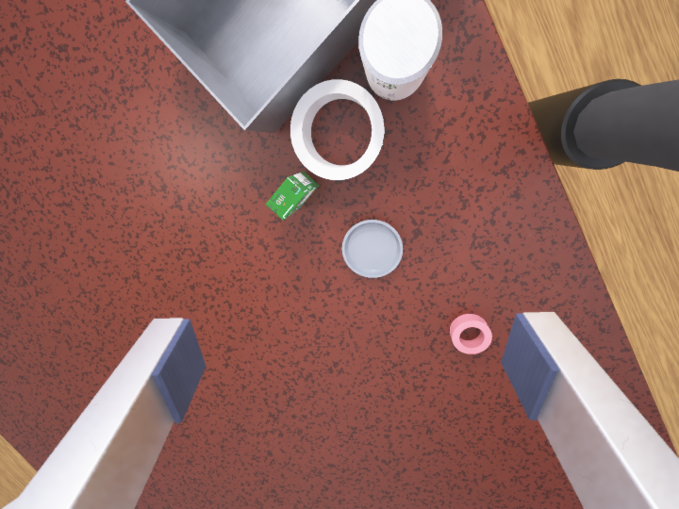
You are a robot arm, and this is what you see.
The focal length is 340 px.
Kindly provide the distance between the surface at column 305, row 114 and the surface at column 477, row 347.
14.4 inches.
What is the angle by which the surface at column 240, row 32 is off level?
0 deg.
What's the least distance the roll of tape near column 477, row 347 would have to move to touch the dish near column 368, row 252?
4.5 inches.
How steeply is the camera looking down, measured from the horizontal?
70 deg.
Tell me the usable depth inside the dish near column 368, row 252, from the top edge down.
0.4 inches.
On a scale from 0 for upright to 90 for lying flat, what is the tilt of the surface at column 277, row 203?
90 deg.
